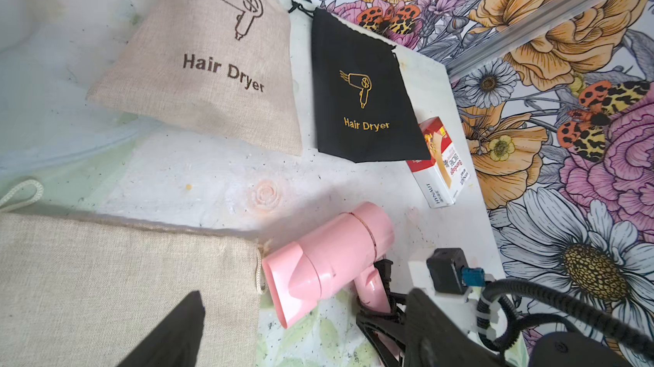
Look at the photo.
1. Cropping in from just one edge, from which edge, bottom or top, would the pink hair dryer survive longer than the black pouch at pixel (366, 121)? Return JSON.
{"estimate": "top"}
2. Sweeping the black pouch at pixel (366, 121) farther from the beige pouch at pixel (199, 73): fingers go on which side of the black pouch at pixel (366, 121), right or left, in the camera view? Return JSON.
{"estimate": "left"}
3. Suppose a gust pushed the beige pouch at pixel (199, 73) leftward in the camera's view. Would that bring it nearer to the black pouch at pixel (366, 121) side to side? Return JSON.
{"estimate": "no"}
